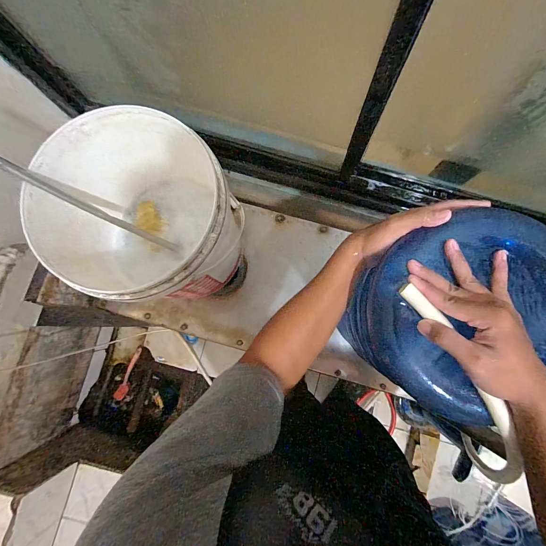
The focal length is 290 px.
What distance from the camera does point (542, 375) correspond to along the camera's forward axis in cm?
25.7

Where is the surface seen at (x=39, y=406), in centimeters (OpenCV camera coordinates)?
(-81.3, 47.4, 105.1)

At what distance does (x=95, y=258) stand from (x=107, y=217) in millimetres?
92

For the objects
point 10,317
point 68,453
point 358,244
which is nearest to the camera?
point 358,244

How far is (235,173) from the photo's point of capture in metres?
0.780

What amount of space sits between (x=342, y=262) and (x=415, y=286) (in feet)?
0.388

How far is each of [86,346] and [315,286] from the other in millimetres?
1177

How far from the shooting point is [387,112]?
68.9 centimetres

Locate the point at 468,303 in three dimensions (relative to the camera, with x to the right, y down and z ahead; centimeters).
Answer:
(19.7, 3.1, 27.6)

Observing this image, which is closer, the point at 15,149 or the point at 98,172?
the point at 98,172

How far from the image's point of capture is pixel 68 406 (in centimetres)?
120.8

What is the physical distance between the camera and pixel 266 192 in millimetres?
818

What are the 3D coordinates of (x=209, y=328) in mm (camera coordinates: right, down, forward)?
(-154, 139, 723)

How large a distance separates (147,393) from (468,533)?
4.541 feet

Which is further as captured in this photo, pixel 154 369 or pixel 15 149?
pixel 154 369

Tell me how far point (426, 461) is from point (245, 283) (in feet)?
3.839

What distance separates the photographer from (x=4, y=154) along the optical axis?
90.9 cm

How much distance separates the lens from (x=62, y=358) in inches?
43.41

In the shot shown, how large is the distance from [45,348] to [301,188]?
3.343 feet

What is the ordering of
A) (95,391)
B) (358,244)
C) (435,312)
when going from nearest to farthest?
(435,312), (358,244), (95,391)

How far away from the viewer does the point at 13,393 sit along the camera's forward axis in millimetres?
969

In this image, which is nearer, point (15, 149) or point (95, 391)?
point (15, 149)

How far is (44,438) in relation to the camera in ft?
3.639
